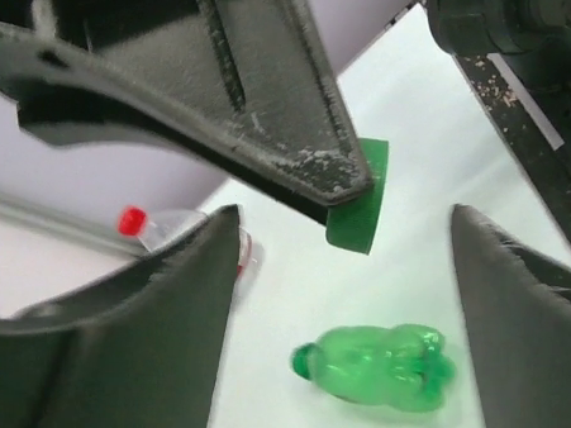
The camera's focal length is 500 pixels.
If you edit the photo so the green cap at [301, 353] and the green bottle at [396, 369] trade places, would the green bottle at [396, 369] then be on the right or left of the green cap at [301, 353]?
left
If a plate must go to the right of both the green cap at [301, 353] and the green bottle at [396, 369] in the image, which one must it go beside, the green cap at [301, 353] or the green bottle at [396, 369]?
the green bottle
